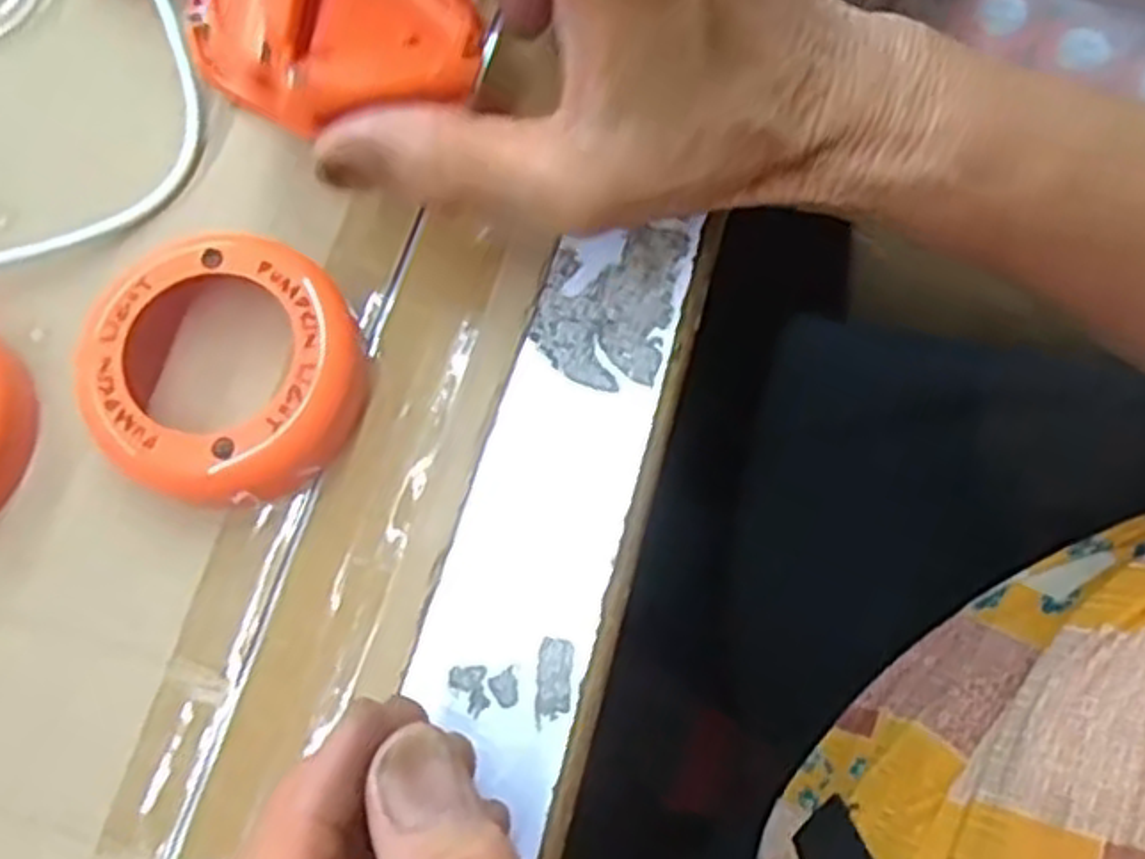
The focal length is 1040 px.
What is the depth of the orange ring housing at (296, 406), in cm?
25.9
